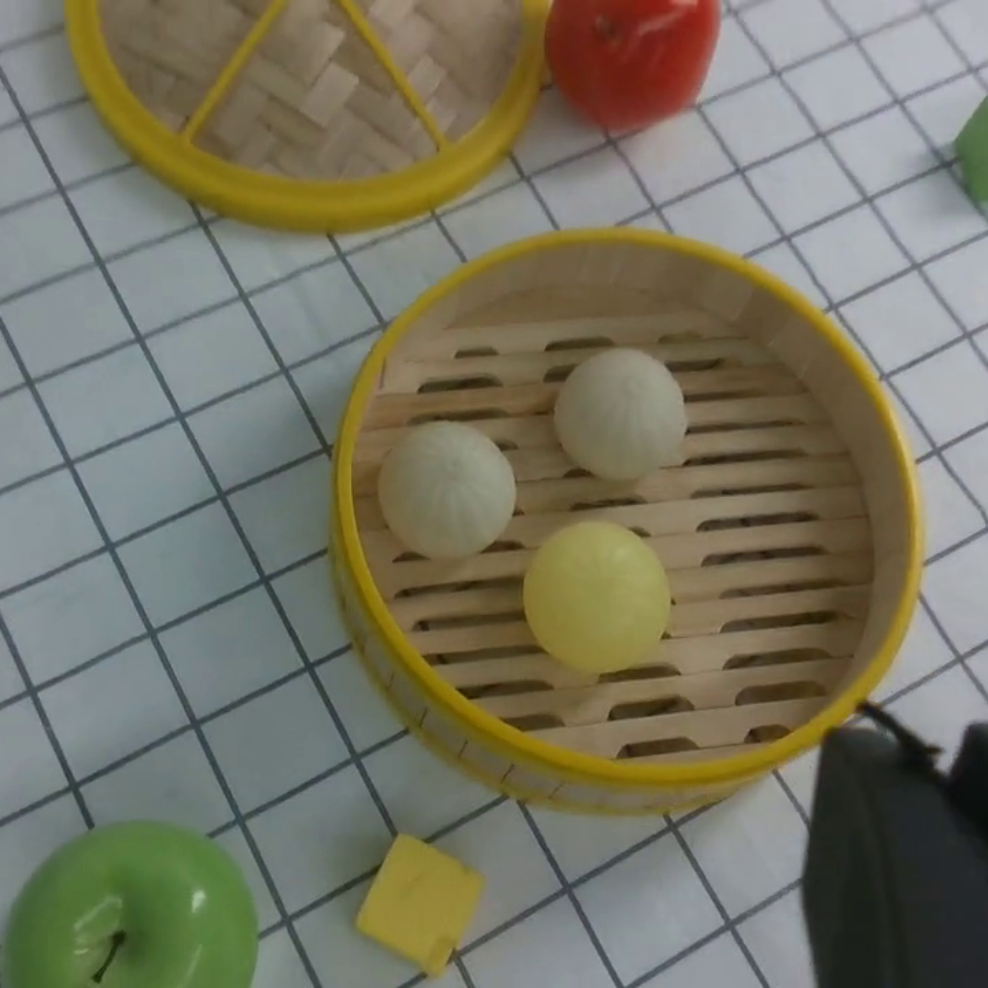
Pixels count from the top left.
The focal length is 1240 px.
<question>Which way should the camera pan to push the basket near 898,453 out of the frame as quickly as possible: left or right?</question>
<answer>Left.</answer>
<question>If the camera swivels sideways, in which direction, left or right, is the basket near 898,453 lost before it is ever centred?</question>
<answer>Left.</answer>
